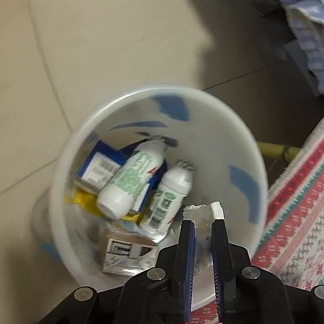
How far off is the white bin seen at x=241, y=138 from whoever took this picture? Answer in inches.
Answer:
8.2 in
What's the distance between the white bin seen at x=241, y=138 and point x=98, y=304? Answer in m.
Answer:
0.183 m
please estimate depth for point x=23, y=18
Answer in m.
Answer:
0.406 m
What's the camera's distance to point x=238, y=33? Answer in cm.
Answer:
62.6 cm
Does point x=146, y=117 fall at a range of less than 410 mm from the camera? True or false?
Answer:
True
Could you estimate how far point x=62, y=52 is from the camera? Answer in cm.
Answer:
44.2 cm
